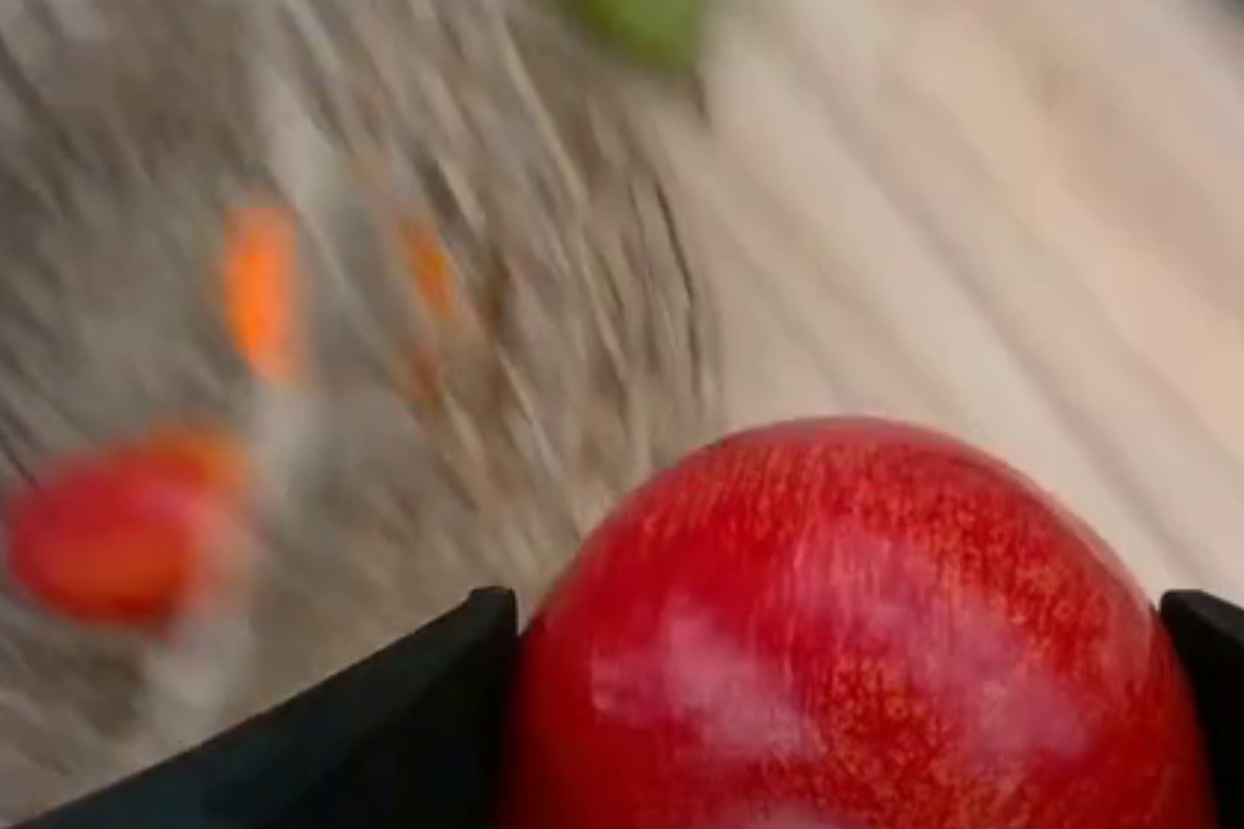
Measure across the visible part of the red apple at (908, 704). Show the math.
Physical size ≈ 6.4 cm
Endpoints: (513, 704), (1192, 704)
Size in the image = 1192 - 513 = 679 px
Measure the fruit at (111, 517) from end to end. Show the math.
Physical size ≈ 6.1 cm
Endpoints: (68, 614), (148, 439)
Size in the image = √((148 - 68)² + (614 - 439)²) = 192 px
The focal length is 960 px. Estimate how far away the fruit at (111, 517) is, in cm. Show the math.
Distance from the camera = focal length · physical size / size in the image = 960 · 6.1 / 192 = 30.5 cm
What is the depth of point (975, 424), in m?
0.321
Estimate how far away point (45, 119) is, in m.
0.382
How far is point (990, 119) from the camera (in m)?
0.331
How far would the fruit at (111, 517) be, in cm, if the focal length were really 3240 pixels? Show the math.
Distance from the camera = focal length · physical size / size in the image = 3240 · 6.1 / 192 = 102.9 cm
